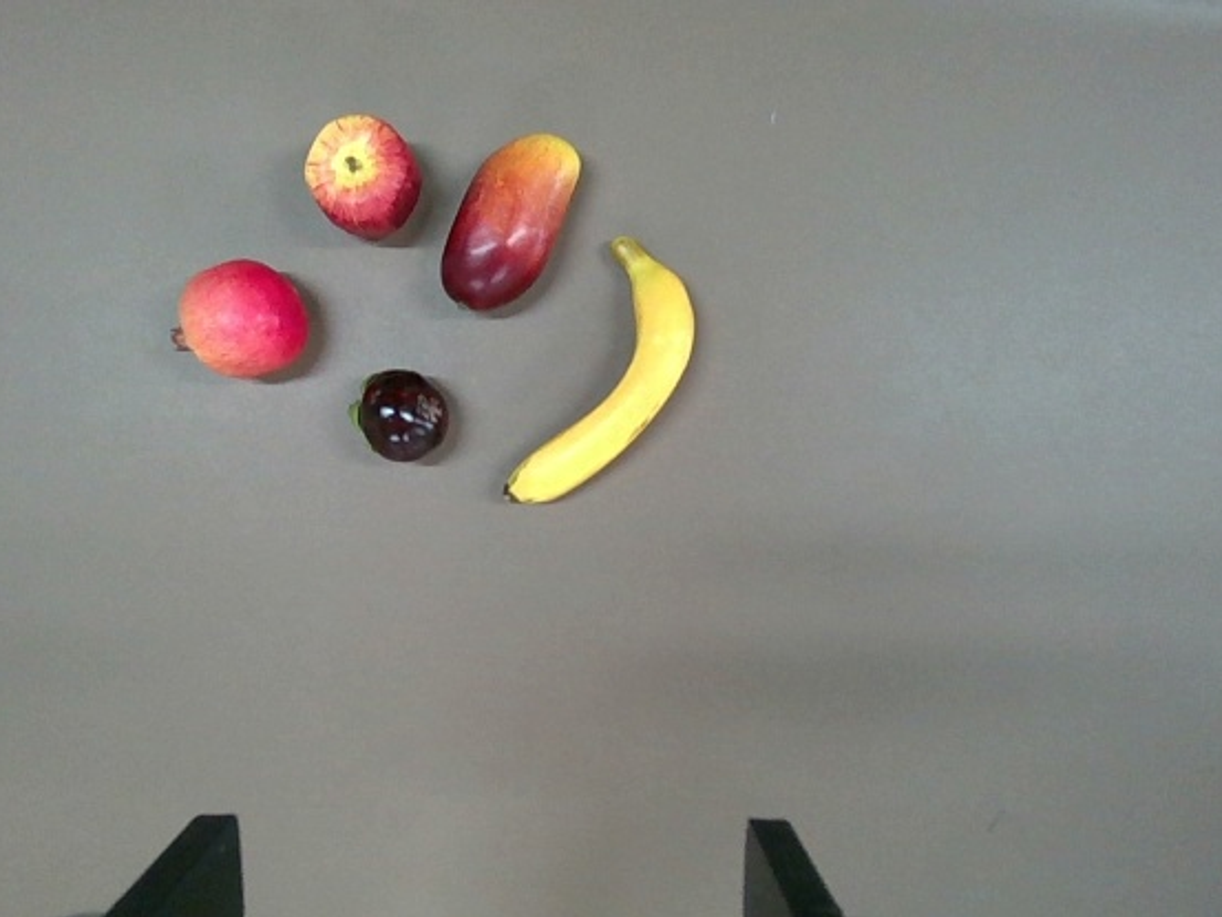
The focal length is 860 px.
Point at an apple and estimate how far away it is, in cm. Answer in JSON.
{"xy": [363, 177], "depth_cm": 52.5}
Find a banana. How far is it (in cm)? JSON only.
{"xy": [644, 387], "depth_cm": 56.0}
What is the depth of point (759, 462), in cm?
60.2
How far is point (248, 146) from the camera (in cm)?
58.4
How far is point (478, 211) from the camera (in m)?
0.534
